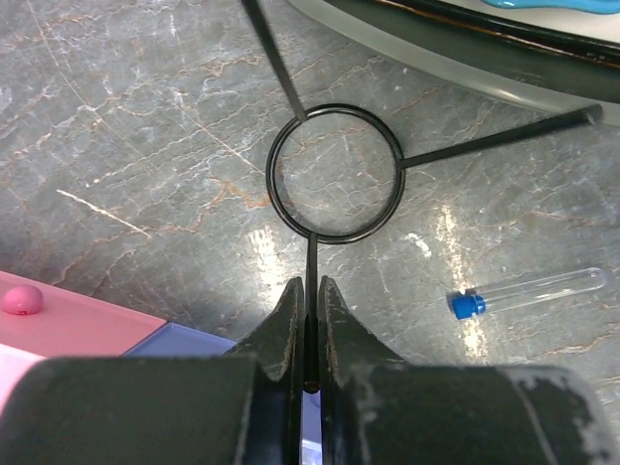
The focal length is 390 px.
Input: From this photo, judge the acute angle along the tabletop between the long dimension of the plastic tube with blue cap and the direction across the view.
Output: 12°.
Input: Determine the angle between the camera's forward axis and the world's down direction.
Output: 9°.
